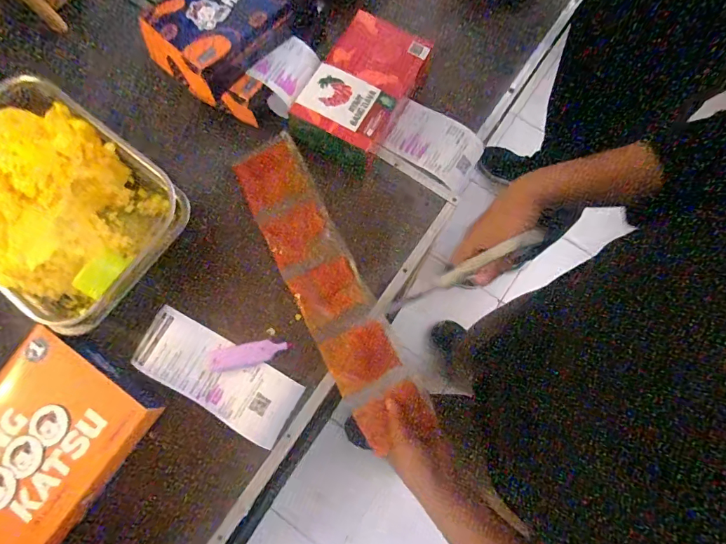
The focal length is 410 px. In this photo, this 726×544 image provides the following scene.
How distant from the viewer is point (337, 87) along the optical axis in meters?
0.496

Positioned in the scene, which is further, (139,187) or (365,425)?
(139,187)

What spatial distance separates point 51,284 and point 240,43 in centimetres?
35.2

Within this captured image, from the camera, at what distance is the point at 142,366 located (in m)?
0.475

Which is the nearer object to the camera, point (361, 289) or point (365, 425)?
point (365, 425)

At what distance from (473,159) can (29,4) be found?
609 mm

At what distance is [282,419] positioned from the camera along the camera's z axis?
0.464 meters

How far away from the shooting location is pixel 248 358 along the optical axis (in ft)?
1.571

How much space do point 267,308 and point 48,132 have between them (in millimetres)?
334

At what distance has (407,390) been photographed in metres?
0.470

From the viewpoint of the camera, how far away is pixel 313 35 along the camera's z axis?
0.512 metres

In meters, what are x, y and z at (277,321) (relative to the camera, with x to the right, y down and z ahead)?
(-0.104, 0.060, 0.495)

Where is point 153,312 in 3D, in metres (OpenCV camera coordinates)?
(-0.250, 0.048, 0.489)

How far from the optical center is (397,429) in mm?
453

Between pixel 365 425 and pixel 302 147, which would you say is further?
pixel 302 147

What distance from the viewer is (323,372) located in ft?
1.582

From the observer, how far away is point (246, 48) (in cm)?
47.2

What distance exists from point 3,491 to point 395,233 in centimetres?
50.1

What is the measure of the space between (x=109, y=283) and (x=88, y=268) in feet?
0.095

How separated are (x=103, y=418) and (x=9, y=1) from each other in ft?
1.761

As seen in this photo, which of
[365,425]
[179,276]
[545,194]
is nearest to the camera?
[545,194]

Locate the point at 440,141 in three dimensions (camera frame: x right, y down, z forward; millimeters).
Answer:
(101, -169, 532)

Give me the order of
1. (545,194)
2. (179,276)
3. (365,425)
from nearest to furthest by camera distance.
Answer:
(545,194) < (365,425) < (179,276)
